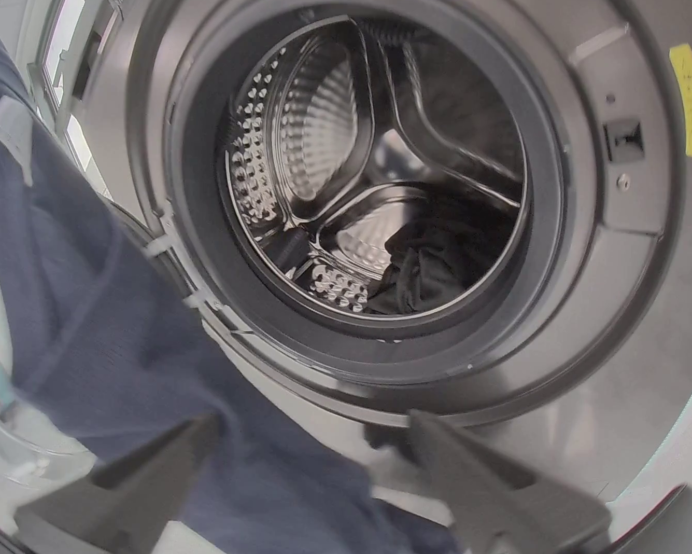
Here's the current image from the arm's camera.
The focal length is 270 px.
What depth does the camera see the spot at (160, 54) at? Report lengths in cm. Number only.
15.3
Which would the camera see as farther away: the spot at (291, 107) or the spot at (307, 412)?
spot at (291, 107)
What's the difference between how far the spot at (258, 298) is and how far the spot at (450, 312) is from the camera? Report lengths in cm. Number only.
4.4
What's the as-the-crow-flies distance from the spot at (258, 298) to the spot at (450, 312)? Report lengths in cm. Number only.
20.7
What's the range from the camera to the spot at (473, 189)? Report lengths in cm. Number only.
39.5
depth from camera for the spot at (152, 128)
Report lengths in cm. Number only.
20.1
